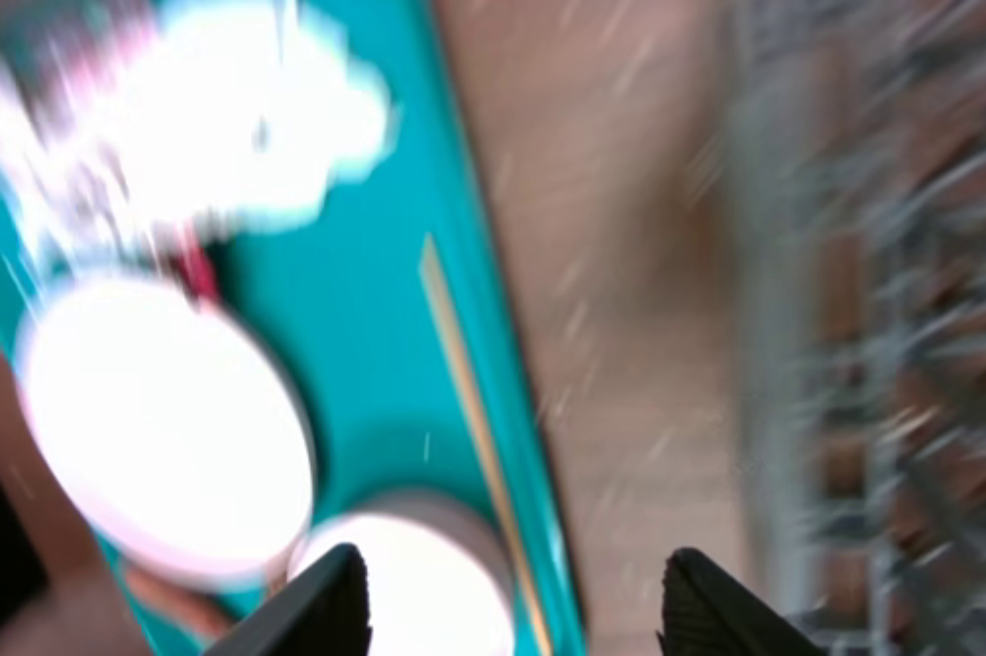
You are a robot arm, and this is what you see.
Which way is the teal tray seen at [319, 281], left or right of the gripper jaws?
Left
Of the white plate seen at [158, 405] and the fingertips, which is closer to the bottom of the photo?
The fingertips
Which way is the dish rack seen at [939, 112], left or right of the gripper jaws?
Right
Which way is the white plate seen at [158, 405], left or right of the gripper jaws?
Left
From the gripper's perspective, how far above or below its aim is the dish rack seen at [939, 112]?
Up 54 mm
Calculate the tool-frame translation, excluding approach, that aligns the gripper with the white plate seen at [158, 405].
Left 201 mm, down 106 mm
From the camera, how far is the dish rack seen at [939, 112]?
~221 mm
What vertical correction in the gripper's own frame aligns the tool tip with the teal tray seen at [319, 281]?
Down 29 mm
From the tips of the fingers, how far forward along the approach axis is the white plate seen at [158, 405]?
~237 mm
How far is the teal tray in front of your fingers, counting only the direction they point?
~225 mm
